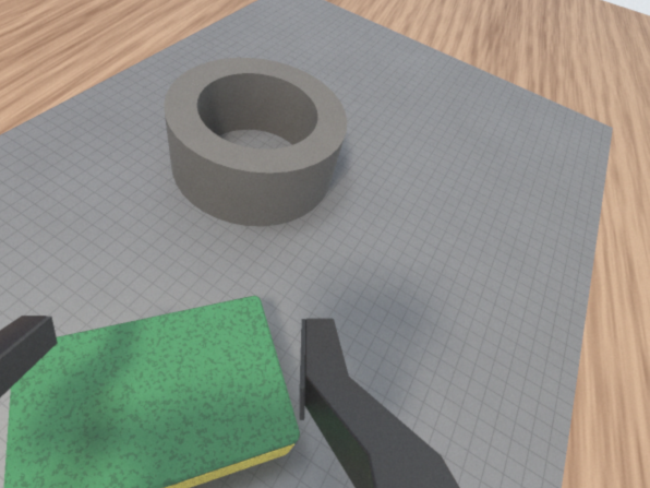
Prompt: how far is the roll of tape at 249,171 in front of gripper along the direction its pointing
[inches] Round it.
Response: about 4 inches

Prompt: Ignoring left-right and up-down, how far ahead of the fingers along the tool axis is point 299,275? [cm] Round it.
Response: about 11 centimetres

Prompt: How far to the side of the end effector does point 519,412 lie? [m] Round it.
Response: 0.15 metres right

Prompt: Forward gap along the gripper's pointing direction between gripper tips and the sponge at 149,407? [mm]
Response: about 19 millimetres

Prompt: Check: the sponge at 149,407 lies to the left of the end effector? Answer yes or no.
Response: yes

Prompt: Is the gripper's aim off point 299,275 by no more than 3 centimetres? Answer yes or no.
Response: no

